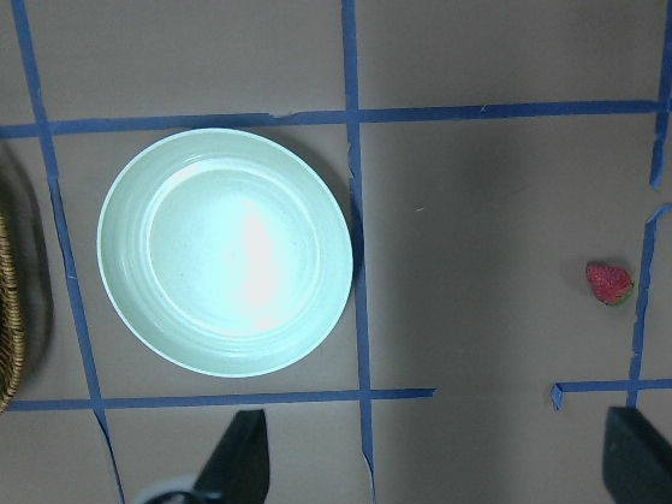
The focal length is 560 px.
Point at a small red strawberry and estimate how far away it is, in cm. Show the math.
Location: (610, 282)
Edges: (603, 302), (612, 266)
Span in pixels = sqrt((612 - 603)**2 + (302 - 266)**2) = 37 px
True span ~ 3.0 cm
Depth = focal length * true span / span in pixels = 560 * 3.0 / 37 = 45.4 cm
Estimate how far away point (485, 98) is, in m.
0.430
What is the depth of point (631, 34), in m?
0.418
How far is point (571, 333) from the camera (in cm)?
48.8
